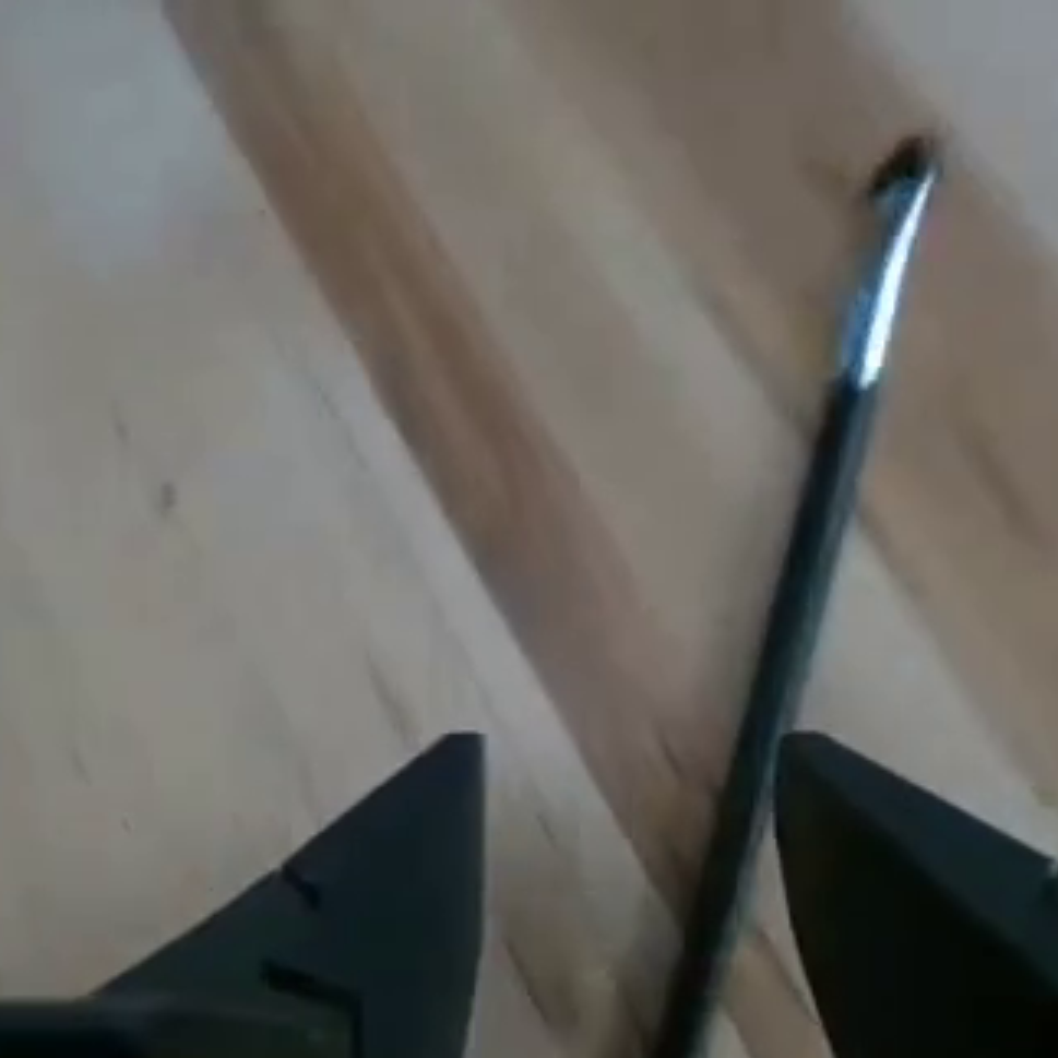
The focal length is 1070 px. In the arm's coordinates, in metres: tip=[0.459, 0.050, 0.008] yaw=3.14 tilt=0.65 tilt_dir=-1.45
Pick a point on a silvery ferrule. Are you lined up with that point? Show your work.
Silvery ferrule: pixel (882, 286)
Going straight down, the gripper lands at: (651, 789)
Offset right in the picture ≈ 0.032 m
Offset up in the picture ≈ 0.064 m
Picture right, in the arm's axes = (cos(yaw), sin(yaw)) = (cos(3.14), sin(3.14)) = (-1.000, 0.002)
Picture up, in the arm's axes = (-sin(yaw), cos(yaw)) = (-0.002, -1.000)
Move = offset right × picture right + offset up × picture up = 0.032 × (-1.000, 0.002) + 0.064 × (-0.002, -1.000) = (-0.032, -0.064) m
Goal = tip + move = (0.459, 0.050) + (-0.032, -0.064) = (0.427, -0.014) m
Length of the move = √((-0.032)² + (-0.064)²) = 0.072 m
Lined up (within 0.02 m)? 0.072 ≥ 0.02, so no
